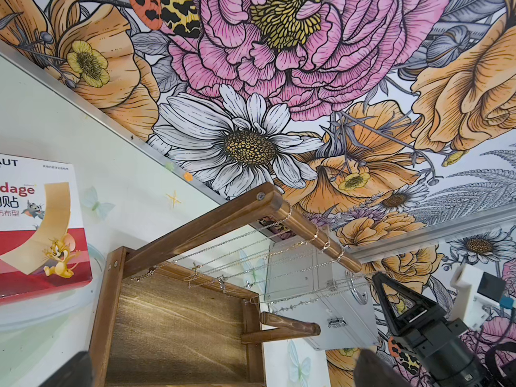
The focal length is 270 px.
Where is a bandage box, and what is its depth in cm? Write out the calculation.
Pixel: (16, 249)
Edge pixels: (13, 156), (21, 298)
Span in pixels = √((21 − 13)² + (298 − 156)²) = 142 px
Real span ≈ 13.2 cm
Distance = focal length × real span ÷ span in pixels = 270 × 13.2 ÷ 142 = 25.1 cm
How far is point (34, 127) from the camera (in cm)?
34.2
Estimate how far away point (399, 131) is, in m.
0.48
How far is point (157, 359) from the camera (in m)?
0.36
